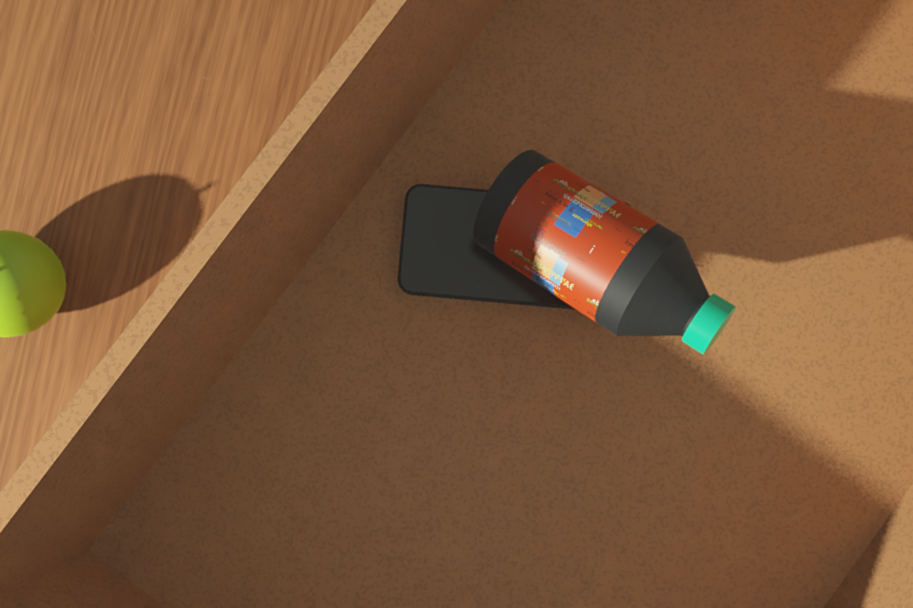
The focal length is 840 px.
Checking: how far is the spot at (102, 570) from my camera right now?
[A] 50.0 cm [B] 88.1 cm
[A] 50.0 cm
Estimate the real-world distance between the spot at (223, 367) and the bottle at (597, 254).
[A] 10.3 cm [B] 35.8 cm [C] 23.6 cm [D] 15.6 cm
[C] 23.6 cm
Need depth of the bottle at (597, 254) from the camera.
[A] 77.2 cm [B] 43.0 cm
[B] 43.0 cm
how far apart the spot at (298, 218) and the spot at (679, 394)
[A] 25.4 cm [B] 13.7 cm
[A] 25.4 cm
How far back from the lens is the spot at (679, 394)?
[A] 22.4 cm [B] 34.0 cm [C] 51.5 cm
[C] 51.5 cm
Tell me how far into the scene the spot at (298, 218) sits, measured from the camera.
[A] 21.1 cm [B] 43.5 cm [C] 10.2 cm
[B] 43.5 cm
Depth estimate for the spot at (447, 190), please.
[A] 51.3 cm [B] 108.2 cm
[A] 51.3 cm
